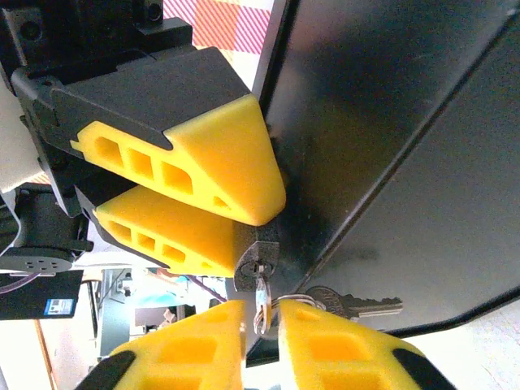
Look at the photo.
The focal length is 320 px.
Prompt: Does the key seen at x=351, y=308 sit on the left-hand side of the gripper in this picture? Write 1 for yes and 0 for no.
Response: 0

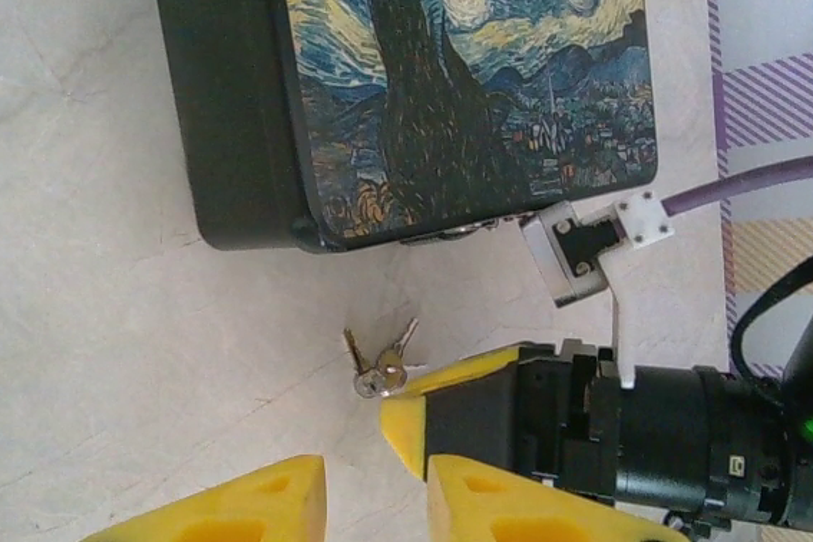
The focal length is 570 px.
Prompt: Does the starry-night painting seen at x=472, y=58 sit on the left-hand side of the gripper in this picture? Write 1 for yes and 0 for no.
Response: 0

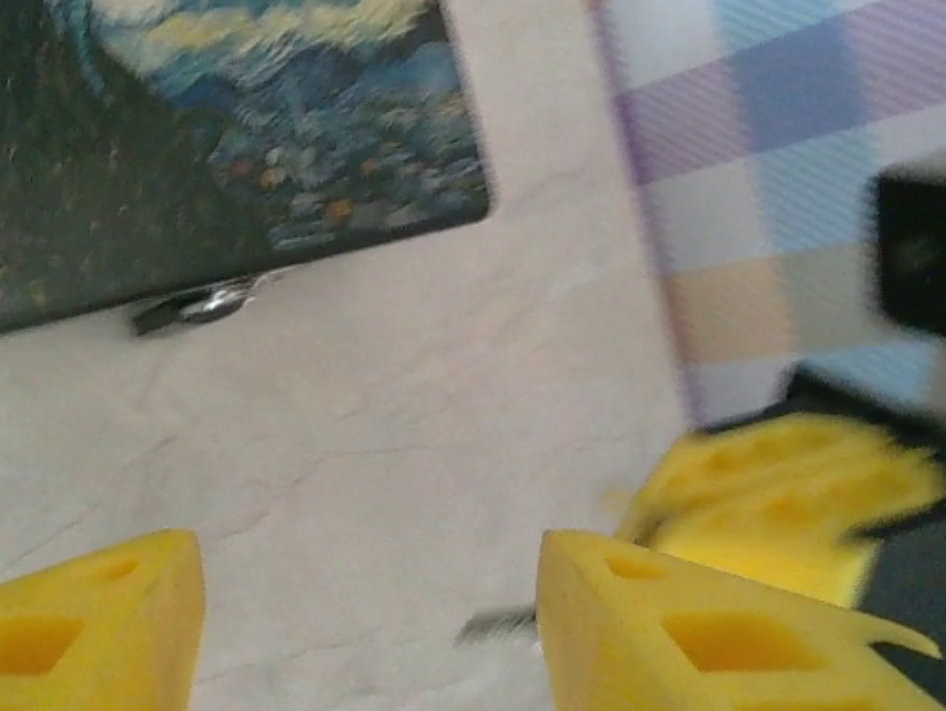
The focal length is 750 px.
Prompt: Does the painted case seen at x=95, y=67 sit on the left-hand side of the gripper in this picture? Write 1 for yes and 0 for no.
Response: 1

